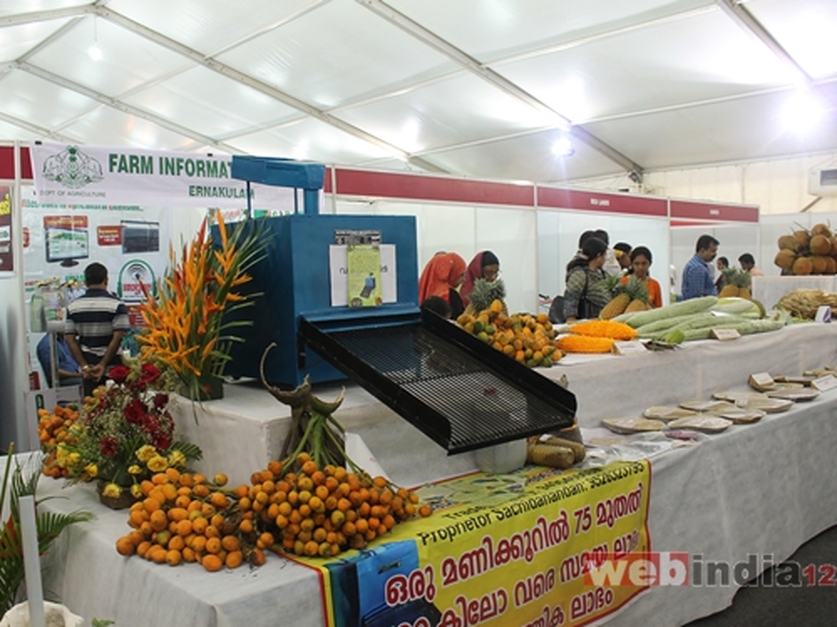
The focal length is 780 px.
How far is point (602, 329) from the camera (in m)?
3.193
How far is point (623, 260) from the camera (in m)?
6.801
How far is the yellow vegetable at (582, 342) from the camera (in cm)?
304.3
